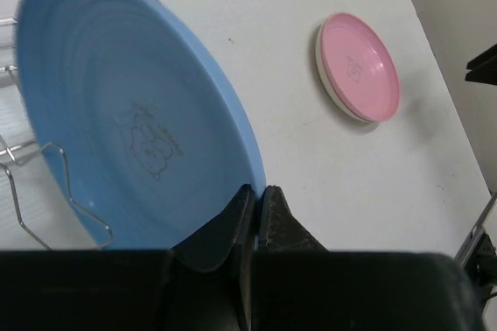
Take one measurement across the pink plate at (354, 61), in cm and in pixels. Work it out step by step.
Actual span: about 19.9 cm
Edge pixels: (330, 16), (382, 121)
Span in the image = sqrt((382 - 330)^2 + (121 - 16)^2) = 117 px
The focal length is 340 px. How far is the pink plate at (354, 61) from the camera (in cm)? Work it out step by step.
Depth = focal length * actual span / span in the image = 340 * 19.9 / 117 = 57.8 cm
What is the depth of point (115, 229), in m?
0.239
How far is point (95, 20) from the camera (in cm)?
16.5
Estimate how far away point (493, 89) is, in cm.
86.9
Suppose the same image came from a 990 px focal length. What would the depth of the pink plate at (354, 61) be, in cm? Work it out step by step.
Depth = focal length * actual span / span in the image = 990 * 19.9 / 117 = 168.4 cm
